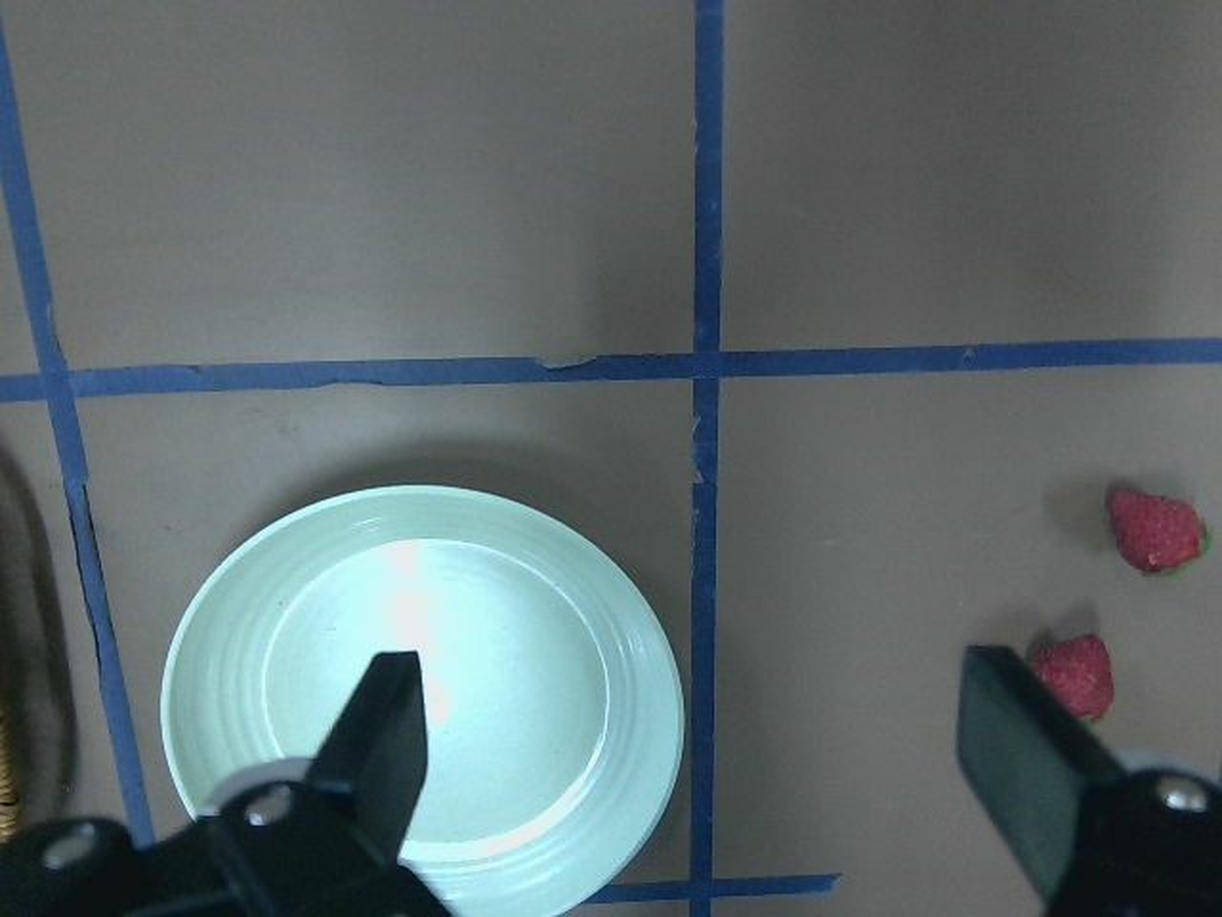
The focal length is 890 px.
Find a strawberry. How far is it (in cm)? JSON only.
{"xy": [1159, 533], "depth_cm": 33.7}
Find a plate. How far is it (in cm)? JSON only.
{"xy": [554, 696], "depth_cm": 36.1}
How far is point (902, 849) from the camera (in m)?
0.398
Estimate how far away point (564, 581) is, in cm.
34.3
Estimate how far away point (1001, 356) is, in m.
0.340
